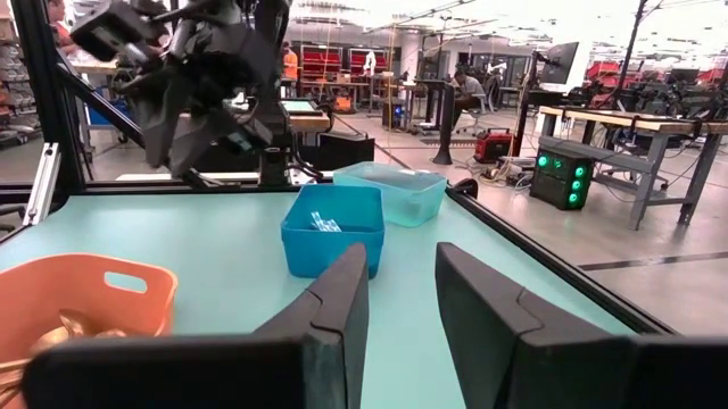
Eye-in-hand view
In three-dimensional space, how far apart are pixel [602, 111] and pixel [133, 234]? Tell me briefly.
Going straight from pixel [602, 111] to pixel [133, 234] covers 3.97 metres.
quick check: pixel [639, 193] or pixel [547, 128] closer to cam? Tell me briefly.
For pixel [639, 193] versus pixel [547, 128], closer to the camera is pixel [639, 193].
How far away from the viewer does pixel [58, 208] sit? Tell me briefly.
The camera is separated from pixel [58, 208] by 0.64 metres.
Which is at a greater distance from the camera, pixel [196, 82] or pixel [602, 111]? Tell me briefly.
Of pixel [196, 82] and pixel [602, 111], the camera is farther from pixel [602, 111].
